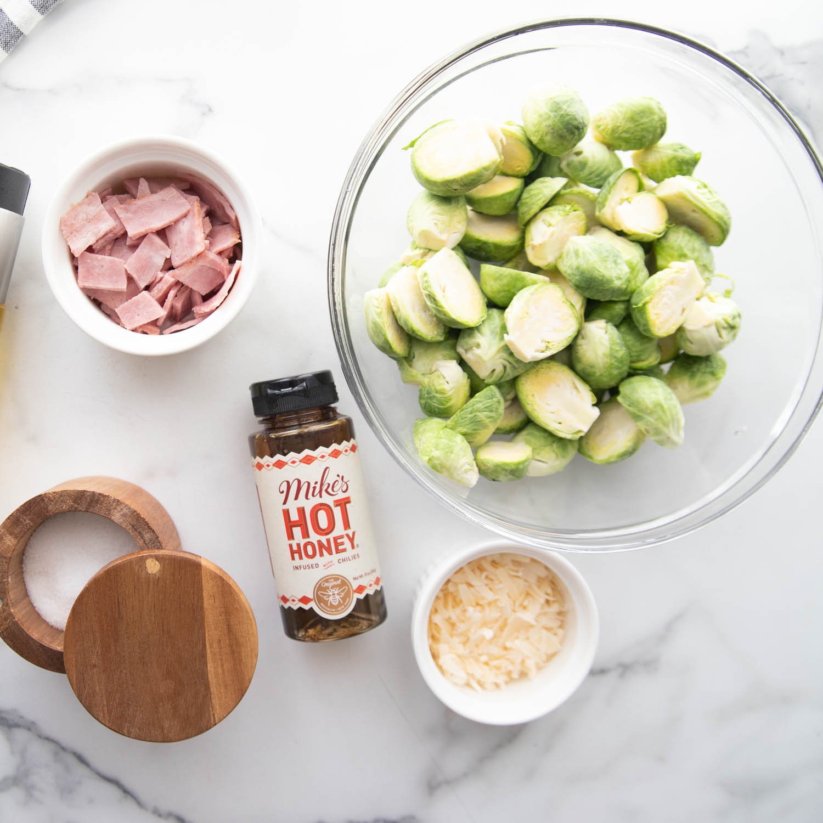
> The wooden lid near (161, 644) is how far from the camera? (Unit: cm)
41.4 cm
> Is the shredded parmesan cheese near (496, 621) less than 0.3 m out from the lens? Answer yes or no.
No
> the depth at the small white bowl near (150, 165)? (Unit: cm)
43.7 cm
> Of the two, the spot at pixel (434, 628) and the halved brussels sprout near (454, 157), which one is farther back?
The spot at pixel (434, 628)
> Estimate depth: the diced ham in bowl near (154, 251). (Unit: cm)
43.1 cm
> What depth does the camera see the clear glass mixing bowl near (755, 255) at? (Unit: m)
0.434 m
